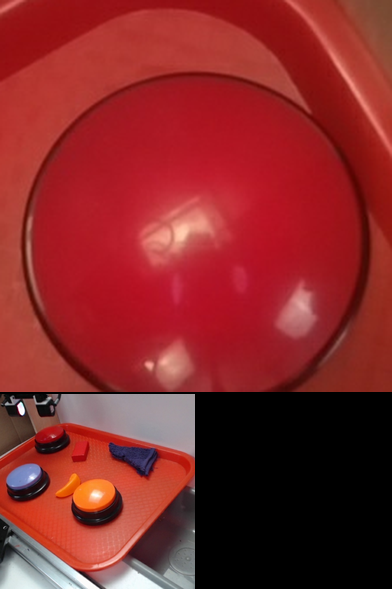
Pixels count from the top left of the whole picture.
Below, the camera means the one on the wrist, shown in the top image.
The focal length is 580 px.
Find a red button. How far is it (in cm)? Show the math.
Location: (197, 244)
Edge pixels: (25, 245), (366, 245)
Size in pixels = 366 - 25 = 341 px
Actual size ≈ 7.3 cm
Depth = focal length · actual size / size in pixels = 580 · 7.3 / 341 = 12.4 cm
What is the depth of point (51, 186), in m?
0.119
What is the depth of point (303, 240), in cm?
12.2
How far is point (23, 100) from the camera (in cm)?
15.1
